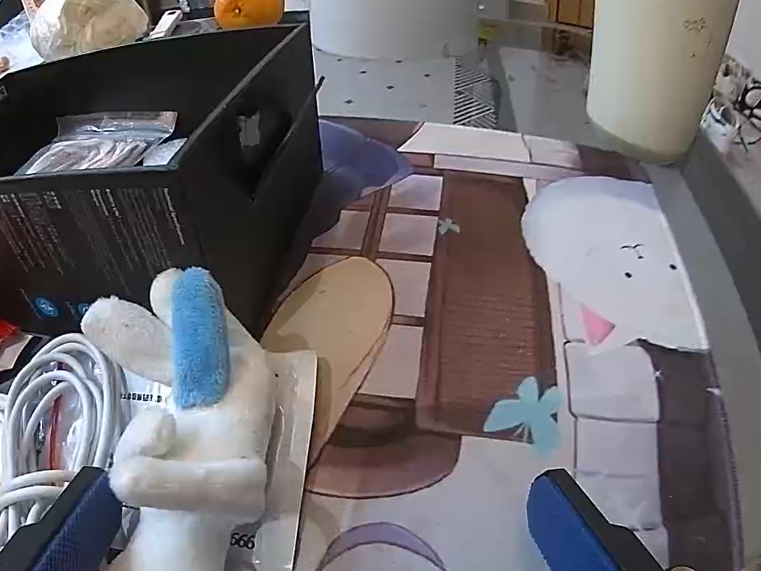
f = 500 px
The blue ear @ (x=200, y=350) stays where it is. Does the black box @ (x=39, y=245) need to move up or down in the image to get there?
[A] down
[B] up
A
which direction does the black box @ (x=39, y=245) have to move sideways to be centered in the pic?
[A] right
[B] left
A
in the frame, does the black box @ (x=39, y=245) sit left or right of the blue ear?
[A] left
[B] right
A
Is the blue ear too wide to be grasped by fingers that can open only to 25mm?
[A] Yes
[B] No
B
